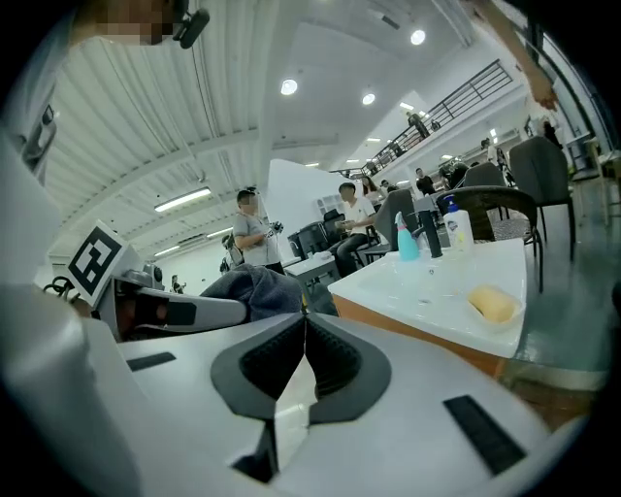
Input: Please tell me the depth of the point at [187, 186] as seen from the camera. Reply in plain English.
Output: Around 2.36 m.
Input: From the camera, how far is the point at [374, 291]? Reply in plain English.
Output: Close to 0.44 m.
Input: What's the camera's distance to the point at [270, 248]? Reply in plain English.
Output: The point at [270, 248] sits about 1.53 m away.
